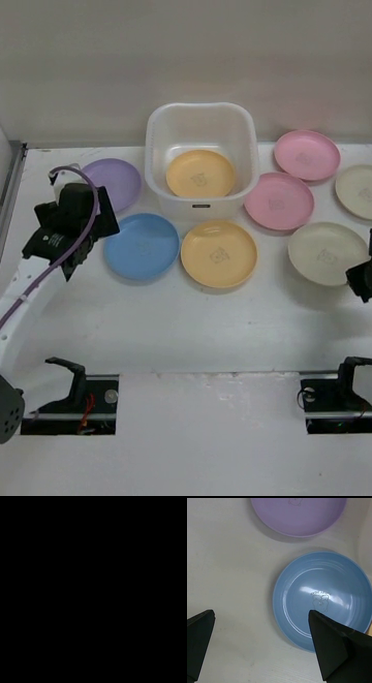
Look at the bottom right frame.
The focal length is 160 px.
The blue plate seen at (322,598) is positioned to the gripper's right.
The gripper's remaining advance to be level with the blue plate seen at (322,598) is 4.9 inches.
